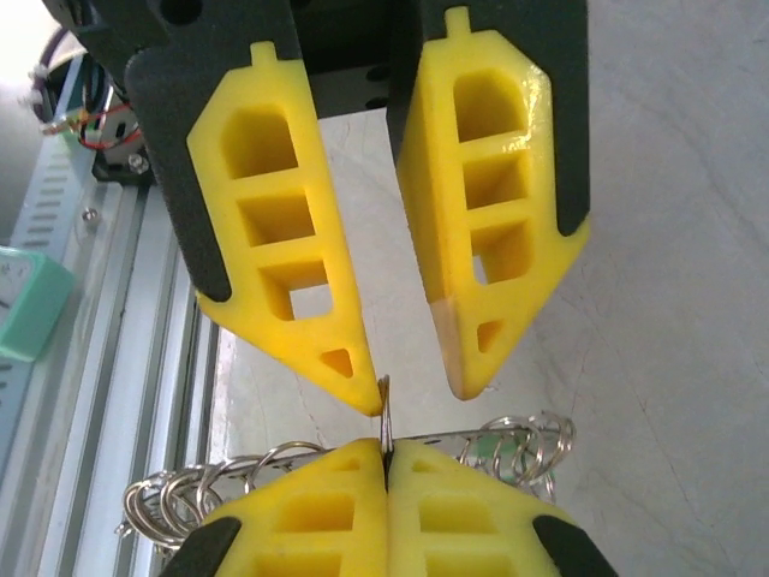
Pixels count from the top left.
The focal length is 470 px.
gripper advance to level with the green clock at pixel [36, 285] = 0.179 m
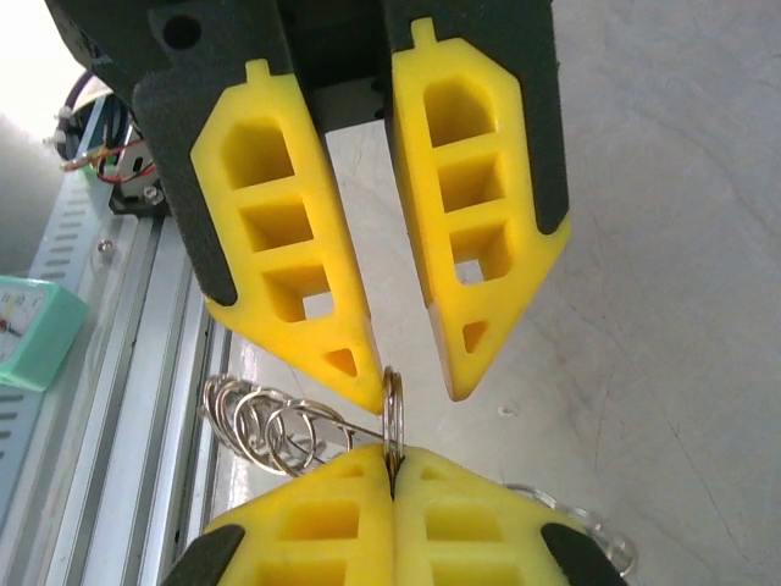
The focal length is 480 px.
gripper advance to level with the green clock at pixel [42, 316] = 0.175 m
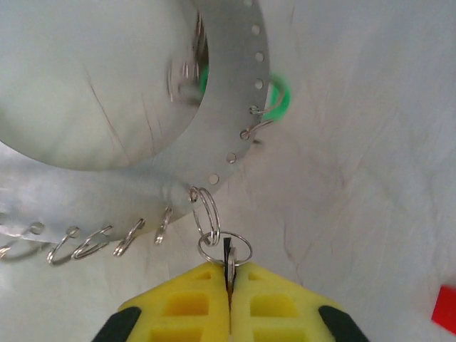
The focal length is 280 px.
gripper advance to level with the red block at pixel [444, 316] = 0.081 m
